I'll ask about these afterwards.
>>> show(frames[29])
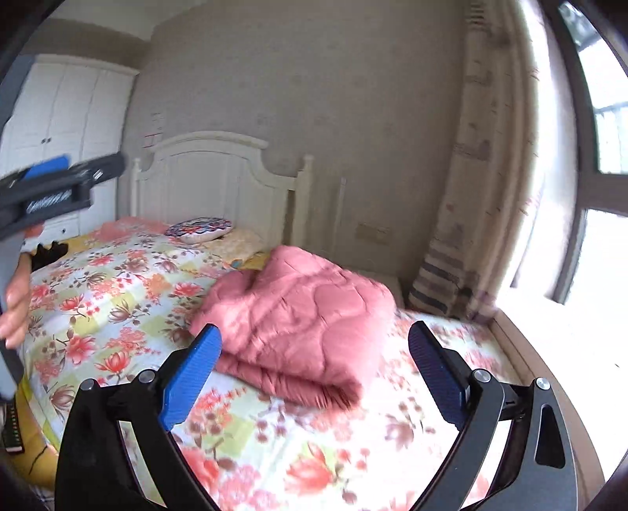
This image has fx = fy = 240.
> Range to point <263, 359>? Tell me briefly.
From the lens, point <263, 359> is about 23.8 cm away.
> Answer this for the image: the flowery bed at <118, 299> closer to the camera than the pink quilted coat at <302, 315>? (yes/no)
no
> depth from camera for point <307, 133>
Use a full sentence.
As far as I can tell, point <307, 133> is 116.0 cm from the camera.
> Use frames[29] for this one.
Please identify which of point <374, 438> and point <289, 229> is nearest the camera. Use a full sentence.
Of the two, point <374, 438> and point <289, 229>, the one nearest the camera is point <374, 438>.
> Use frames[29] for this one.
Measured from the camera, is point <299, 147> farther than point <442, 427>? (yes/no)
yes
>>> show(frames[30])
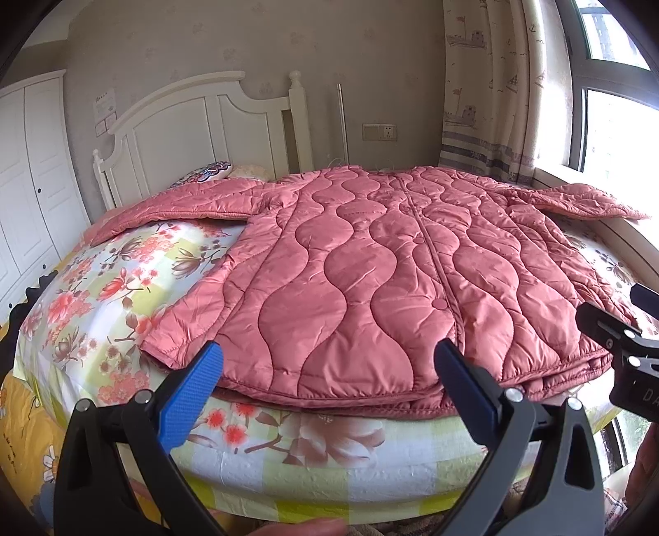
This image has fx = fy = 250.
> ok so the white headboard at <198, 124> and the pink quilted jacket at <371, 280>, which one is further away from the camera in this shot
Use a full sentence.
Of the white headboard at <198, 124> and the pink quilted jacket at <371, 280>, the one with the larger depth is the white headboard.
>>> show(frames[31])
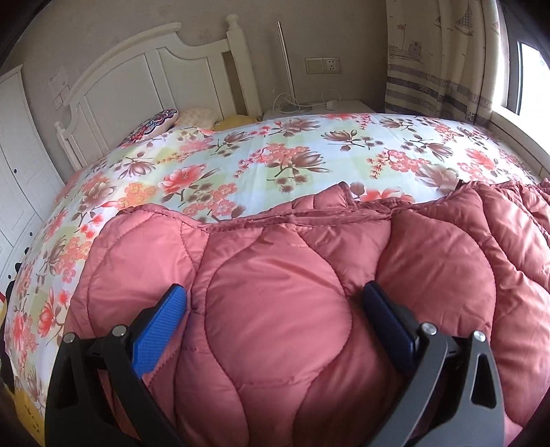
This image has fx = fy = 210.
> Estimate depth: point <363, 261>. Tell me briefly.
Point <363, 261> lies at roughly 11.8 cm from the camera.
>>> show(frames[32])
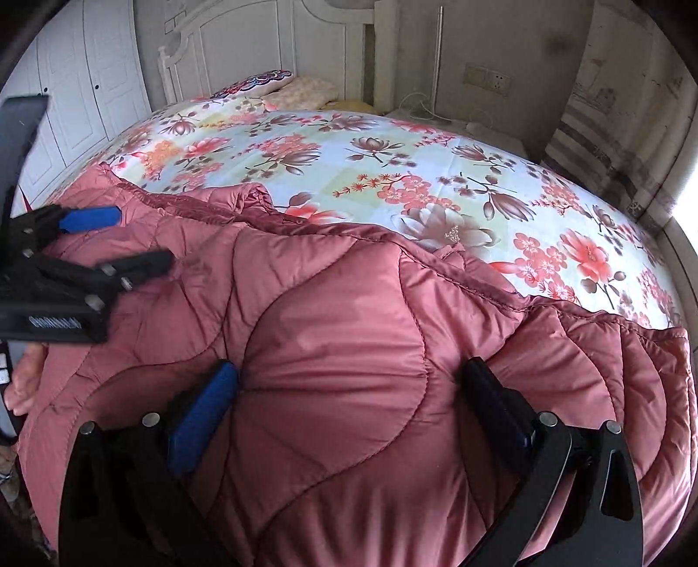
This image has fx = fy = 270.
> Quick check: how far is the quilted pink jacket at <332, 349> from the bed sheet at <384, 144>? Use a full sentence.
The actual distance between the quilted pink jacket at <332, 349> and the bed sheet at <384, 144> is close to 29.2 cm.
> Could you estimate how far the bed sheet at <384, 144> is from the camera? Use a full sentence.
The bed sheet at <384, 144> has a depth from the camera of 29.9 cm.
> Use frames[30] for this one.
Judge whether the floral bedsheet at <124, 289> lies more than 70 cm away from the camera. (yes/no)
no
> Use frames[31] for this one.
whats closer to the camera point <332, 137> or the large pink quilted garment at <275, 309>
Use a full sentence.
Between point <332, 137> and the large pink quilted garment at <275, 309>, the lens is nearest to the large pink quilted garment at <275, 309>.
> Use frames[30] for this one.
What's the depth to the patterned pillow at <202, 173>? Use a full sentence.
The patterned pillow at <202, 173> lies at roughly 93.6 cm from the camera.
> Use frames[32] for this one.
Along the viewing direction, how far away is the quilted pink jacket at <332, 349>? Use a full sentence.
Relative to the camera, the quilted pink jacket at <332, 349> sits at a depth of 9.4 cm.
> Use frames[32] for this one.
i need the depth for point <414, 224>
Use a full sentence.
As far as I can tell, point <414, 224> is 20.2 cm from the camera.
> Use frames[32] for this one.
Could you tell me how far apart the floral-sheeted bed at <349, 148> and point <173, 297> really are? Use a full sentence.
The vector from the floral-sheeted bed at <349, 148> to point <173, 297> has a length of 26.2 cm.
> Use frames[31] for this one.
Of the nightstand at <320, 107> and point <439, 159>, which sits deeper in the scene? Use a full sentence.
Of the nightstand at <320, 107> and point <439, 159>, the one with the larger depth is the nightstand at <320, 107>.
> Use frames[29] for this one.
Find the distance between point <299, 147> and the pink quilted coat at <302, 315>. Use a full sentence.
As the crow flies, point <299, 147> to the pink quilted coat at <302, 315> is 112.5 cm.
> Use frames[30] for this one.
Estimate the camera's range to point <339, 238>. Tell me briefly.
The camera is separated from point <339, 238> by 31.4 cm.
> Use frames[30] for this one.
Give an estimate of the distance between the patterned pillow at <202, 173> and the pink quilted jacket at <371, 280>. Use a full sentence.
The distance separating the patterned pillow at <202, 173> and the pink quilted jacket at <371, 280> is roughly 100.1 cm.
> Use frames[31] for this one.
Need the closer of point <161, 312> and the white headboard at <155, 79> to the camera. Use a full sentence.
Looking at point <161, 312> and the white headboard at <155, 79>, the camera sits closer to point <161, 312>.
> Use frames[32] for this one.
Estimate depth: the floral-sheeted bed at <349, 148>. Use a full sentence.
The distance from the camera to the floral-sheeted bed at <349, 148> is 29.1 cm.
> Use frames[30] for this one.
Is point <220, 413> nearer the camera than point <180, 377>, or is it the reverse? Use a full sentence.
Of point <220, 413> and point <180, 377>, the shallower in depth is point <180, 377>.
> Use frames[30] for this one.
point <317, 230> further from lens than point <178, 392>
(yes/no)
yes
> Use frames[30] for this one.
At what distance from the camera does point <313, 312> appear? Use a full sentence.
The estimated depth of point <313, 312> from the camera is 21.1 cm.
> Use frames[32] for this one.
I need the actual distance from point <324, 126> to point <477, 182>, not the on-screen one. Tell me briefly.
Straight-line distance, point <324, 126> to point <477, 182>: 23.7 cm.
